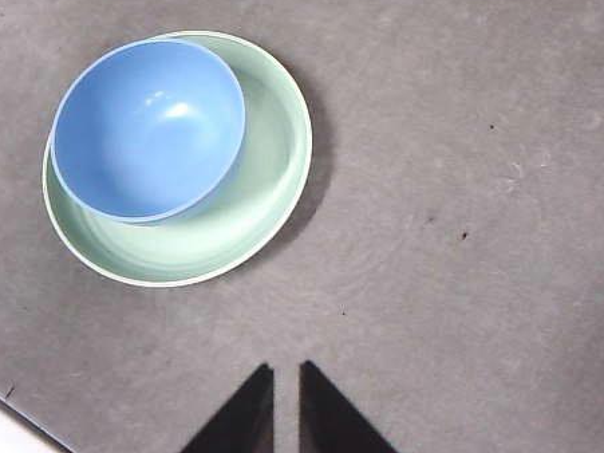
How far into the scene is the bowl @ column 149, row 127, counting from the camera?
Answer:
18.0 inches.
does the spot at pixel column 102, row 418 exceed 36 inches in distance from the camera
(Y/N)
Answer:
N.
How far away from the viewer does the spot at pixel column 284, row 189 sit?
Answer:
16.8 inches.
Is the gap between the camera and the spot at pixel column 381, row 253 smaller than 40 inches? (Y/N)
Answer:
Y.
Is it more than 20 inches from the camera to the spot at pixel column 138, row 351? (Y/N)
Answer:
N.
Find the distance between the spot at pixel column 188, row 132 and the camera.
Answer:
18.0 inches.
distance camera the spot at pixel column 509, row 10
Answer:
18.1 inches.
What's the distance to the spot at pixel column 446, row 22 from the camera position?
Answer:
18.3 inches.
